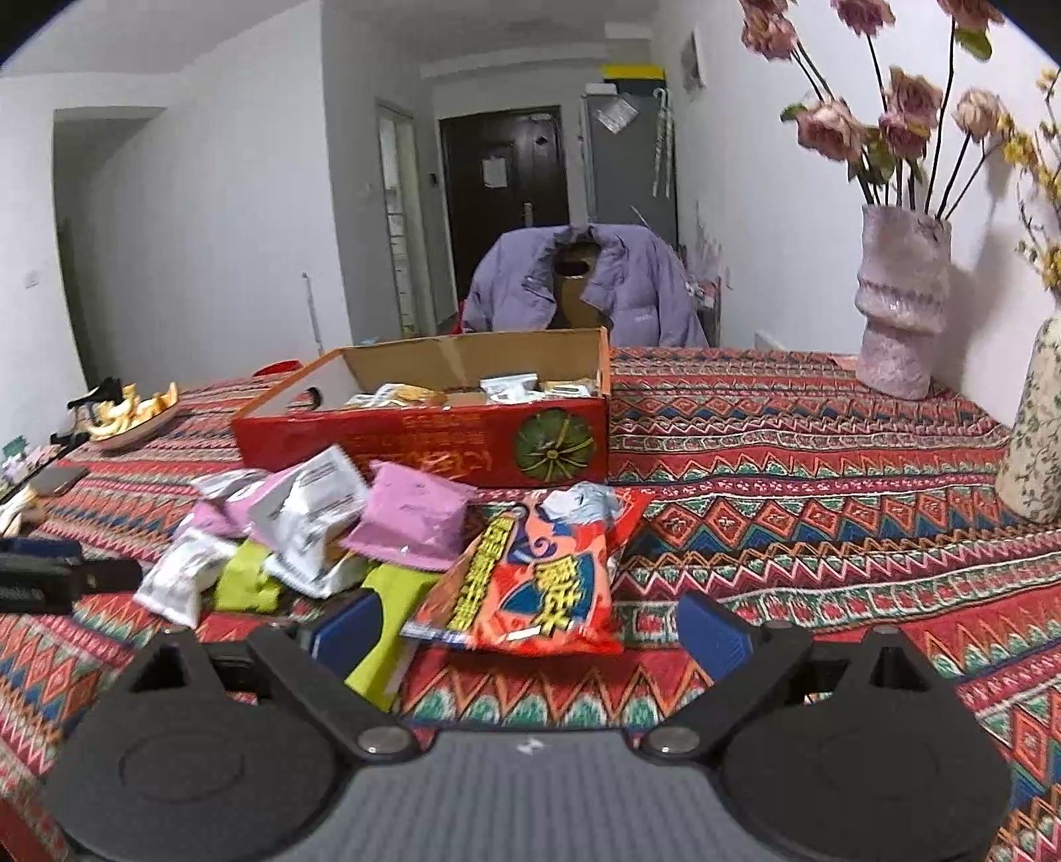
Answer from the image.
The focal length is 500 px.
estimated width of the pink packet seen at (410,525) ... 60 mm
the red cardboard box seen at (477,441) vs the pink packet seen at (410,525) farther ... The red cardboard box
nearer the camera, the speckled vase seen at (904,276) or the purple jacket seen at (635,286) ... The speckled vase
